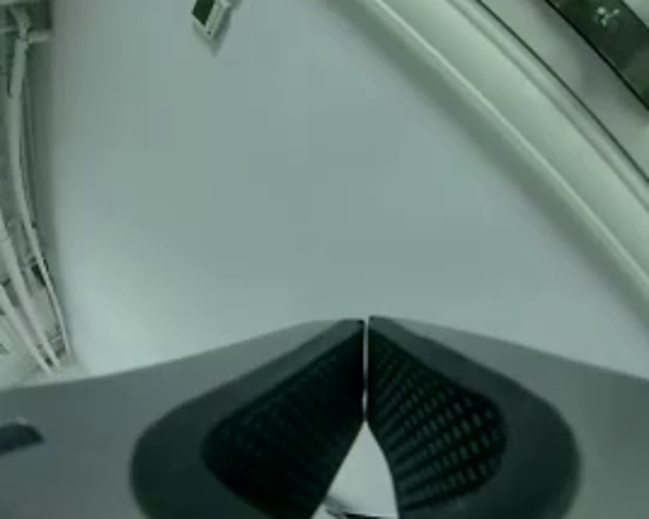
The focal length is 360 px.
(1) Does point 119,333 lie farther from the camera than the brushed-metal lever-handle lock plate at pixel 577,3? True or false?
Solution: True.
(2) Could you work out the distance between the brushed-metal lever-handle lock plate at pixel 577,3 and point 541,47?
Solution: About 76 millimeters.
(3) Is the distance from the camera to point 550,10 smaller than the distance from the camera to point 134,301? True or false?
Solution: True.
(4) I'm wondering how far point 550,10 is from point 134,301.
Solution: About 1929 millimeters.
